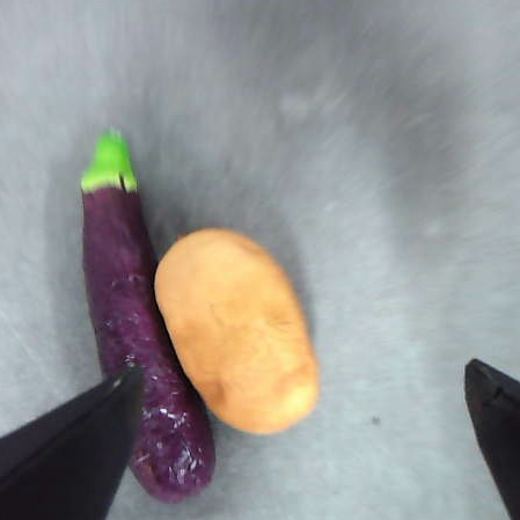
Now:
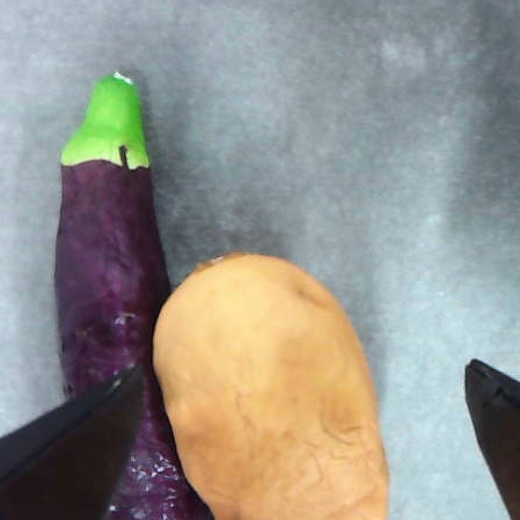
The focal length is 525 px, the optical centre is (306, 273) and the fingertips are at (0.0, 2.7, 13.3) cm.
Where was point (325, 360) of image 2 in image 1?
[263, 282]
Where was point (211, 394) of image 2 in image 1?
[194, 307]
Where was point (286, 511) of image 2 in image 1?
[249, 377]
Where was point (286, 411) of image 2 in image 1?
[242, 313]
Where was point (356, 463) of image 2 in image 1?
[290, 344]
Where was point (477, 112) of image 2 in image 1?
[348, 135]
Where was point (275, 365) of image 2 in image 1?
[232, 286]
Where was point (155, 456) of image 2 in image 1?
[163, 367]
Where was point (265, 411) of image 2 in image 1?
[229, 314]
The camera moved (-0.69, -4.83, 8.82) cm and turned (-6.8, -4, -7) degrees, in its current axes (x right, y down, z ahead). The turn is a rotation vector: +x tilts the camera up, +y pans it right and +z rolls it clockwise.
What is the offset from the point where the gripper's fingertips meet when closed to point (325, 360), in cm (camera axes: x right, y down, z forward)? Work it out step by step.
Same point in image 1: (263, 282)
Lens distortion: small
With the camera's turn undone = (263, 282) rotated by (6.8, 4, 7) degrees = (303, 217)
Shift in y = 217 - 360 = -143 px
Pixels from centre = 217 - 273 = -56 px
Depth = (focal length * move down - pixels from centre * move ahead) / shift = (525 * (-4.83) - (-56) * 8.82) / (-143) = (-2535.75 - (-493.92)) / (-143) = -2041.83 / (-143) = 14.3 cm
Right of the camera = (x - centre x) * depth / focal length = (325 - 306) * 14.3 / 525 = 0.5 cm
Down from the camera = (y - centre y) * depth / focal length = (360 - 273) * 14.3 / 525 = 2.4 cm
Offset = (right, down, depth) - fingertips = (0.5, 2.4, 14.3) - (0.0, 2.7, 13.3) = (0.5, -0.3, 1.0) cm
Between the fingers? maybe
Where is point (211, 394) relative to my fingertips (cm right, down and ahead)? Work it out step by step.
Same point in image 1: (194, 307)
Lens distortion: small
With the camera's turn undone = (194, 307) rotated by (6.8, 4, 7) degrees = (232, 233)
Shift in y = 233 - 394 = -161 px
Pixels from centre = 233 - 273 = -40 px
Depth = (focal length * move down - pixels from centre * move ahead) / shift = (525 * (-4.83) - (-40) * 8.82) / (-161) = (-2535.75 - (-352.8)) / (-161) = -2182.95 / (-161) = 13.6 cm
Right of the camera = (x - centre x) * depth / focal length = (211 - 306) * 13.6 / 525 = -2.5 cm
Down from the camera = (y - centre y) * depth / focal length = (394 - 273) * 13.6 / 525 = 3.1 cm
Offset = (right, down, depth) - fingertips = (-2.5, 3.1, 13.6) - (0.0, 2.7, 13.3) = (-2.5, 0.4, 0.3) cm
Between the fingers? maybe
